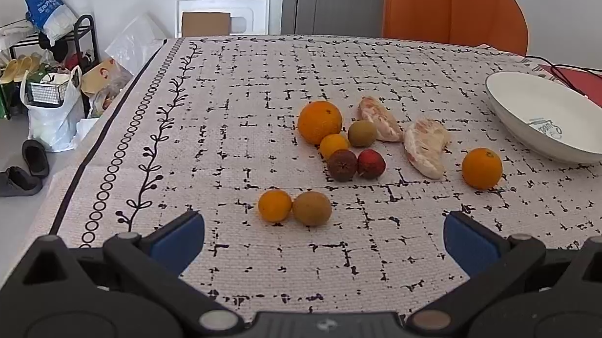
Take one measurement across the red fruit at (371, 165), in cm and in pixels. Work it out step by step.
Real span ≈ 2.5 cm
Edges: (371, 149), (371, 179)
Span in pixels = 179 - 149 = 30 px
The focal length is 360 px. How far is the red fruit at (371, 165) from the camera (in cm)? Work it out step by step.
Distance = focal length × real span / span in pixels = 360 × 2.5 / 30 = 30.0 cm
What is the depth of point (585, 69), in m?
0.722
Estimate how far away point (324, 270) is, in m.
0.222
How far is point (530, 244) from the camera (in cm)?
8.3
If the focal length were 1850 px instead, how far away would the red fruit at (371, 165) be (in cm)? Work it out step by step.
Distance = focal length × real span / span in pixels = 1850 × 2.5 / 30 = 154.2 cm
